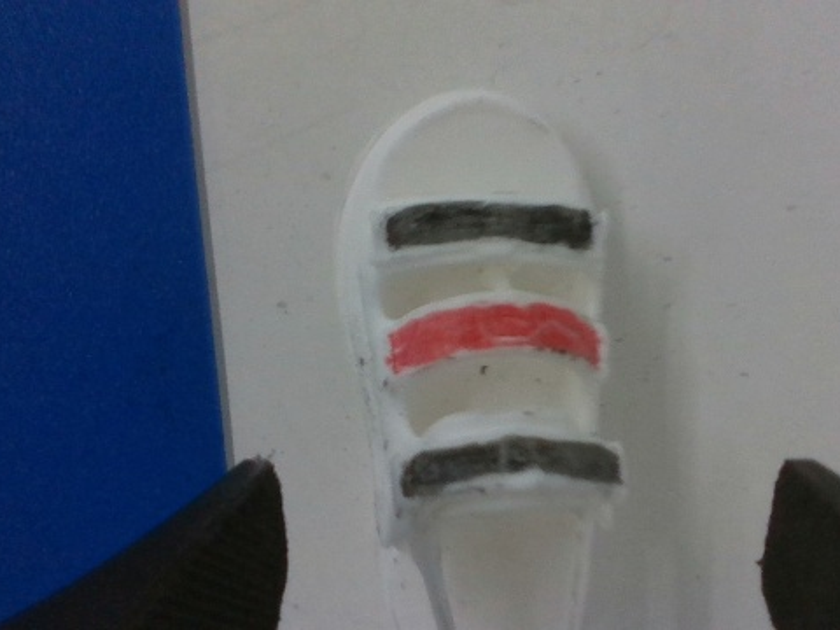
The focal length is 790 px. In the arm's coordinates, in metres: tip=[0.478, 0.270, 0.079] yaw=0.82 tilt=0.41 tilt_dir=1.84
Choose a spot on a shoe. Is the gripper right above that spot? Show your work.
Shoe: at (482, 342)
Where the gripper would land: (487, 497)
Gap right in the image ≈ 0.000 m
Gap up in the image ≈ 0.028 m
Image right, in the arm's axes = (cos(yaw), sin(yaw)) = (cos(0.82), sin(0.82)) = (0.682, 0.731)
Image up, in the arm's axes = (-sin(yaw), cos(yaw)) = (-0.731, 0.682)
Move = gap right · image right + gap up · image up = 0.000 · (0.682, 0.731) + 0.028 · (-0.731, 0.682) = (-0.020, 0.019) m
New position = tip + move = (0.478, 0.270) + (-0.020, 0.019) = (0.458, 0.289) m
Length of the move = √((-0.020)² + 0.019²) = 0.028 m
Lined up (within 0.02 m)? 0.028 ≥ 0.02, so no
